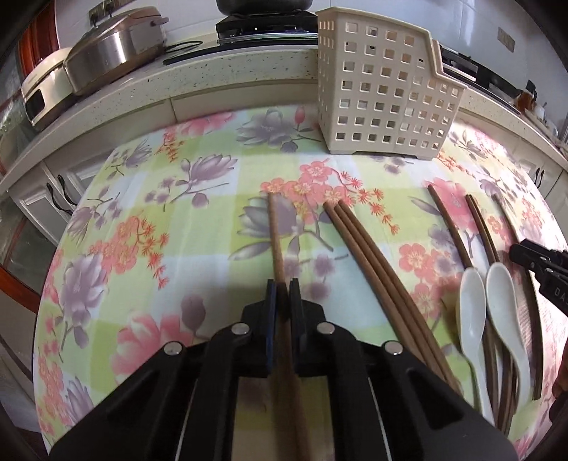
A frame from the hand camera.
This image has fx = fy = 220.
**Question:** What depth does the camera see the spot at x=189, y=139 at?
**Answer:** The spot at x=189, y=139 sits about 24.7 cm away.

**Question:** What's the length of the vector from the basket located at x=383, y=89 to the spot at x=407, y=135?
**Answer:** It's about 6.0 cm.

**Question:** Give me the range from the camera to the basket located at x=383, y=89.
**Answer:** I'd estimate 14.7 cm.

